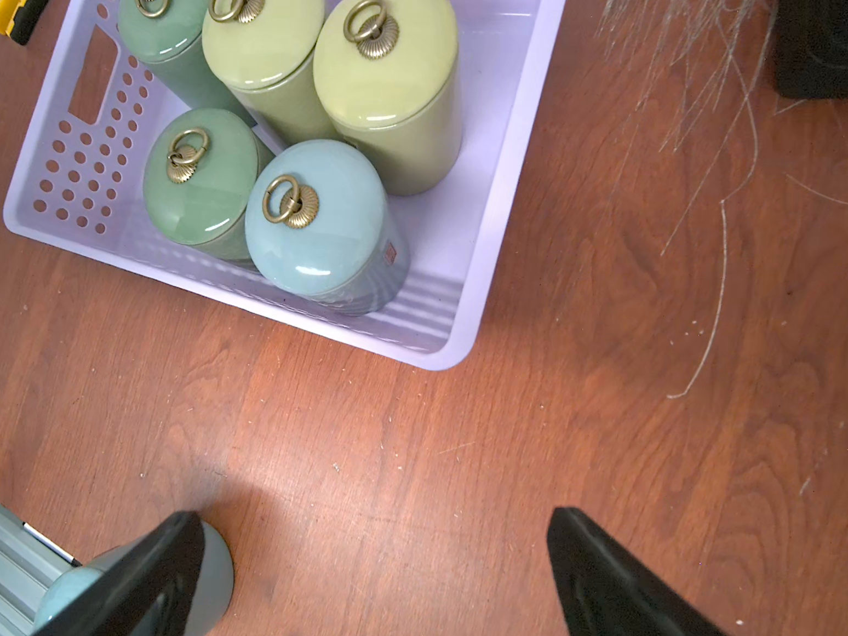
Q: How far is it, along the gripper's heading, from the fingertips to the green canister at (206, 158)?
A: 16.1 centimeters
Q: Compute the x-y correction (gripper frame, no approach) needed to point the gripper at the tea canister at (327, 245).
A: 2.7 centimeters left; 3.9 centimeters up
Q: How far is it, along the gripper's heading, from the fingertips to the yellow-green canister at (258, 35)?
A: 18.7 centimeters
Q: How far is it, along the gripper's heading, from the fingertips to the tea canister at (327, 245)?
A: 11.5 centimeters
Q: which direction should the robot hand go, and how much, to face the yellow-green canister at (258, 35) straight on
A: 6.9 centimeters left; 13.0 centimeters up
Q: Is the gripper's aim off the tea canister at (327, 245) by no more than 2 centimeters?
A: no
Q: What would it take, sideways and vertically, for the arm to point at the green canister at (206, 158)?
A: 9.9 centimeters left; 7.3 centimeters up
